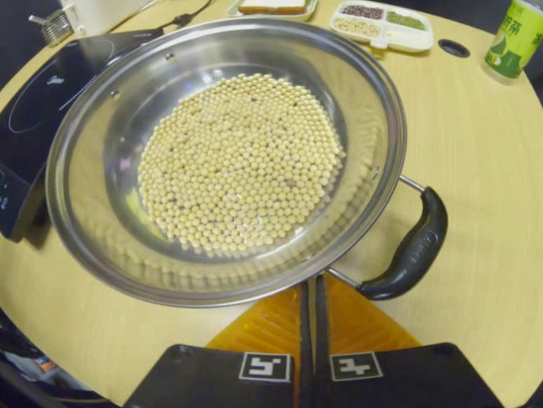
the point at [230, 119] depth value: 23 cm
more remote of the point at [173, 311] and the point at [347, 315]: The point at [173, 311]
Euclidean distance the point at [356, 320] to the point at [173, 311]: 15 cm
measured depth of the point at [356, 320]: 10 cm
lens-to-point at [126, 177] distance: 22 cm
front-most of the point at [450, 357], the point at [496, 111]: The point at [450, 357]
